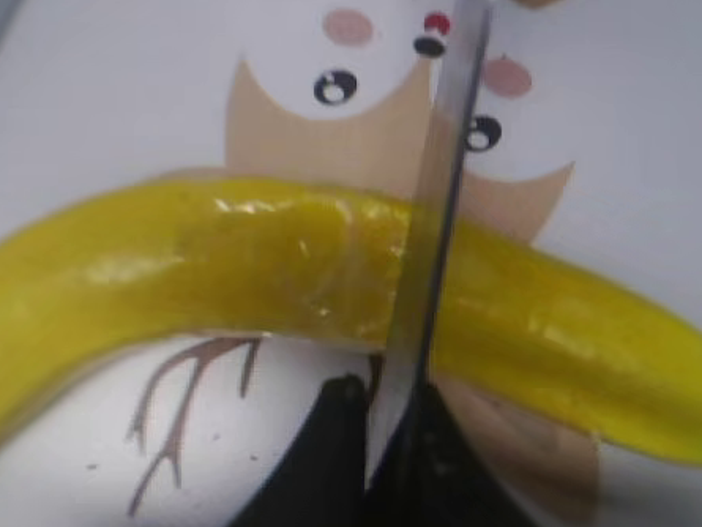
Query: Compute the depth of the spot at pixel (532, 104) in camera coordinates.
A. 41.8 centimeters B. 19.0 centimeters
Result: B
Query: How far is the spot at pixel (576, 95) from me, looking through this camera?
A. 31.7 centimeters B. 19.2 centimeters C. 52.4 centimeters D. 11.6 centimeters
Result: B
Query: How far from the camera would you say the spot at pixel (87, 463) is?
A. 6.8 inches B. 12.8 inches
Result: A
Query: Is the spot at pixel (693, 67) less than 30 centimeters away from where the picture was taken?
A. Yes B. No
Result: A
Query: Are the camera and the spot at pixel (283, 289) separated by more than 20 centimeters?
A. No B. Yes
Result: A
